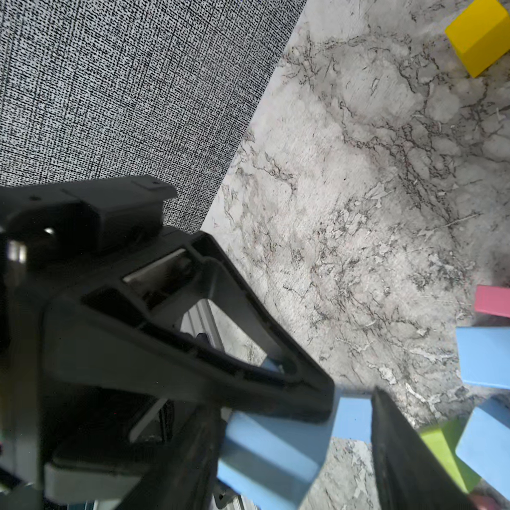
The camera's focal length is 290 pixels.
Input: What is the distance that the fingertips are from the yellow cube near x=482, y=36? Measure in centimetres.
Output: Around 24.6 cm.
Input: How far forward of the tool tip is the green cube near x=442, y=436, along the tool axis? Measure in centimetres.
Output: Around 4.3 cm.
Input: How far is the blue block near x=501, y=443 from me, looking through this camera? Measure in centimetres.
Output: Around 14.9 cm.
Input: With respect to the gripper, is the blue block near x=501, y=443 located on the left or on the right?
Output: Right.
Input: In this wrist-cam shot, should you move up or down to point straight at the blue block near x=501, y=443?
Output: Down.
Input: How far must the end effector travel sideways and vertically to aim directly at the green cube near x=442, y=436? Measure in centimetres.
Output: Right 8.5 cm, down 8.2 cm.
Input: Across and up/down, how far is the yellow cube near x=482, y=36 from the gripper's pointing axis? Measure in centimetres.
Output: Right 12.5 cm, up 12.1 cm.
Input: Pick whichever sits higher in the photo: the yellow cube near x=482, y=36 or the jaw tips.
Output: The yellow cube near x=482, y=36.
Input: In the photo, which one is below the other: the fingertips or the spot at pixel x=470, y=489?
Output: The spot at pixel x=470, y=489.
